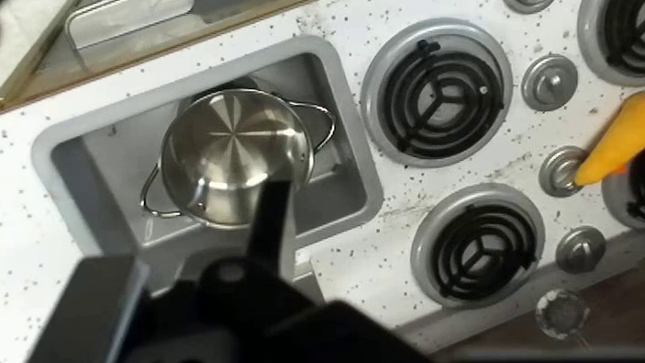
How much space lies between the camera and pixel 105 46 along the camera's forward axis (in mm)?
623

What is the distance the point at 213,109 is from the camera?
60.3 centimetres

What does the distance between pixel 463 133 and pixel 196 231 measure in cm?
27.2

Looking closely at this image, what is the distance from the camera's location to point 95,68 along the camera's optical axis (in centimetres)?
56.2

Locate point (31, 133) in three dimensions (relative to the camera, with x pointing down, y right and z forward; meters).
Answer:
(-0.038, -0.227, 0.542)

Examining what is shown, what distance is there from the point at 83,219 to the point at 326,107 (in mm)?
228

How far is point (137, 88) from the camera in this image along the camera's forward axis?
54.7 cm

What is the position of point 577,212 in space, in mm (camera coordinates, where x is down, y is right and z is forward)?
(32, 259, 673)

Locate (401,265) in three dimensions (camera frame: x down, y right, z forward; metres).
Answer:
(0.080, 0.077, 0.655)

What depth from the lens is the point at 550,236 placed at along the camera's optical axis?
2.229 ft

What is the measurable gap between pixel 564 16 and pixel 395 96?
0.168 metres

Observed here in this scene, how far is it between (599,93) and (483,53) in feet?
0.424

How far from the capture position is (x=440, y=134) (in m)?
0.603

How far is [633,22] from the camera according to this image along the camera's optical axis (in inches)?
22.95

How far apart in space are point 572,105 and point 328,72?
23.6cm

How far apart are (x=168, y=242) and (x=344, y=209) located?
0.580 feet

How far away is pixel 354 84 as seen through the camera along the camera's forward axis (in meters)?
0.581

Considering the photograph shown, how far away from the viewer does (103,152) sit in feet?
2.075
